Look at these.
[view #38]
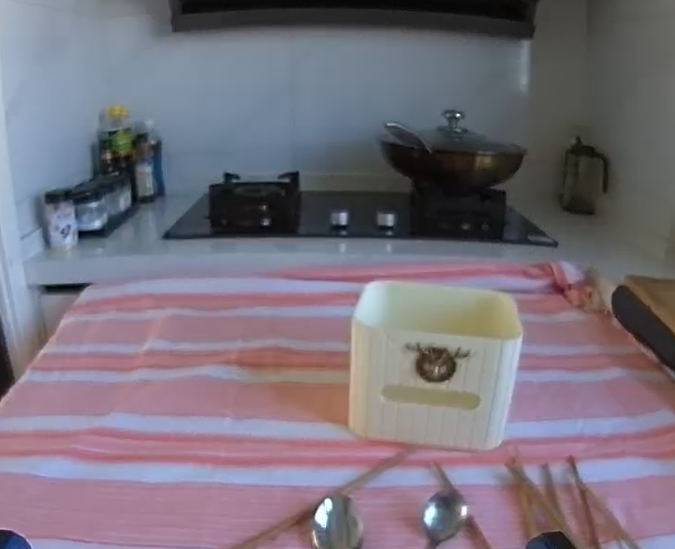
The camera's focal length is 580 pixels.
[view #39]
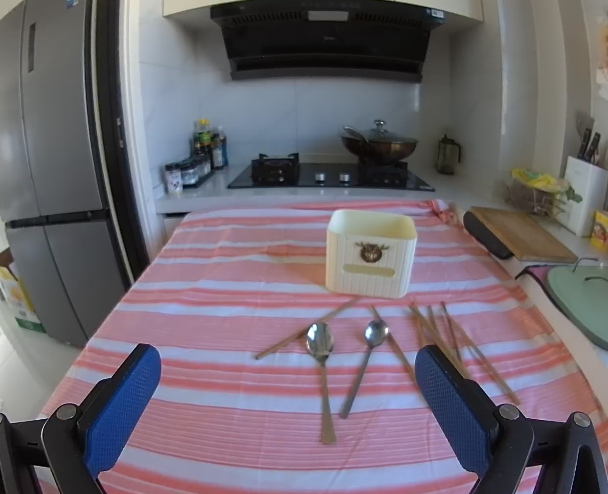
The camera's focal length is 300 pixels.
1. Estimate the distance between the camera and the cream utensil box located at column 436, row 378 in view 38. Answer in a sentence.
As far as I can tell, the cream utensil box located at column 436, row 378 in view 38 is 20.6 in from the camera.
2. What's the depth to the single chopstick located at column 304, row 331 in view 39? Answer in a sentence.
The single chopstick located at column 304, row 331 in view 39 has a depth from the camera of 18.6 in.
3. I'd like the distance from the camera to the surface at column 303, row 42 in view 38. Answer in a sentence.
As far as I can tell, the surface at column 303, row 42 in view 38 is 54.5 in from the camera.
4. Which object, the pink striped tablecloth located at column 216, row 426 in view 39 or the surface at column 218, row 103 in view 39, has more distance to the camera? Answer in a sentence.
Out of the pink striped tablecloth located at column 216, row 426 in view 39 and the surface at column 218, row 103 in view 39, the one further from the camera is the surface at column 218, row 103 in view 39.
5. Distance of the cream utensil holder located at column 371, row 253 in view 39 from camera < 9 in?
no
